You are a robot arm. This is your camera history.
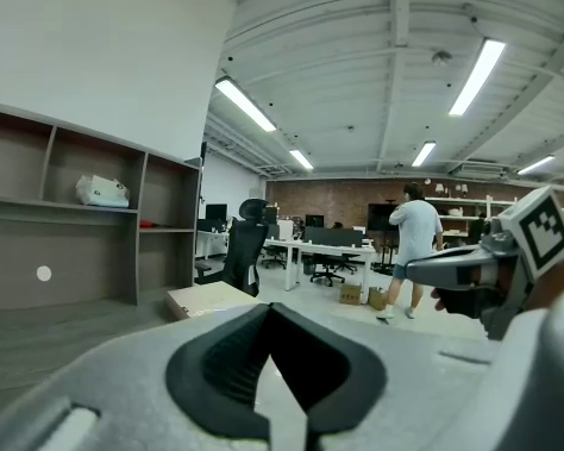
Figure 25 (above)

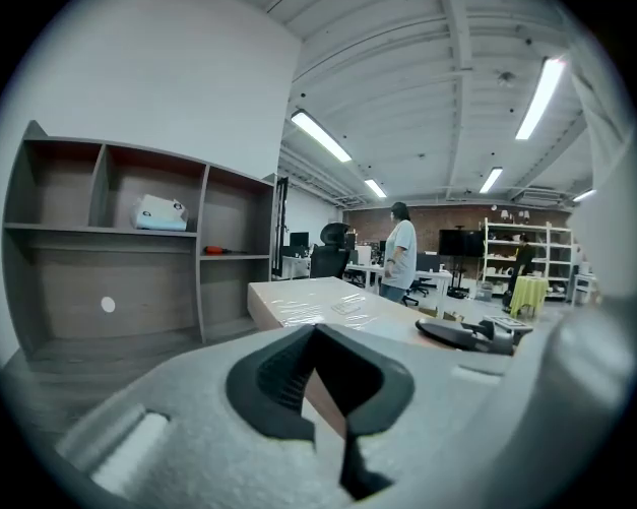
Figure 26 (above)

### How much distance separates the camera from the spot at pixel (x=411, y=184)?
3.53 m

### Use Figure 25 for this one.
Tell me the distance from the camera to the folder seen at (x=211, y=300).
0.54 m

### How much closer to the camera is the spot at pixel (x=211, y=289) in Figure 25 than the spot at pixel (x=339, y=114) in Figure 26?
1.01 m

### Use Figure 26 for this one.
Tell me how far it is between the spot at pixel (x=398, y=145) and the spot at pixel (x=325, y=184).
2.24 m

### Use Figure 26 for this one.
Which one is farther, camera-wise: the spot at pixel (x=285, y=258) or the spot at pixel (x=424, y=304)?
the spot at pixel (x=285, y=258)

